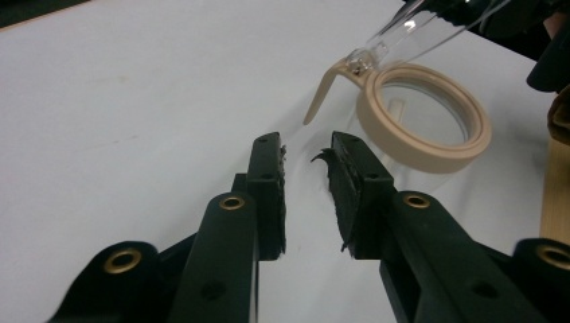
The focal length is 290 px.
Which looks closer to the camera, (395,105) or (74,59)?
(395,105)

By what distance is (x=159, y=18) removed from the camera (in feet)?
1.101

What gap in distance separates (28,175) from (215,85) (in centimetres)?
16.3

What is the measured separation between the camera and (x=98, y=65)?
10.76 inches

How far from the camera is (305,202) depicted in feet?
0.758

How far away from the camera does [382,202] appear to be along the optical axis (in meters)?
0.072

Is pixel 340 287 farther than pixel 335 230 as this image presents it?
No

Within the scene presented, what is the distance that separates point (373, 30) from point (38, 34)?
0.396 metres

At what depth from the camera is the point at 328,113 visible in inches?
11.57

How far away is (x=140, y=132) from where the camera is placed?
23.8 cm

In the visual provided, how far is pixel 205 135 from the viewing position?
249mm

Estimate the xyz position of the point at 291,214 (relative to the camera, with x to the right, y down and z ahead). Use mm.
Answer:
(4, 40, 223)

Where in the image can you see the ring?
(410, 144)

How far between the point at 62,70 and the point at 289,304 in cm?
27.7

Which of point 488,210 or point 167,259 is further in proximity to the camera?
point 488,210

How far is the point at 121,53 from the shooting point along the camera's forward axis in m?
0.288

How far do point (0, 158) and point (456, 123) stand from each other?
316 mm

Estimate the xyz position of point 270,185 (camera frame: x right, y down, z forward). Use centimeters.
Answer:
(-0.4, 0.6, 8.1)
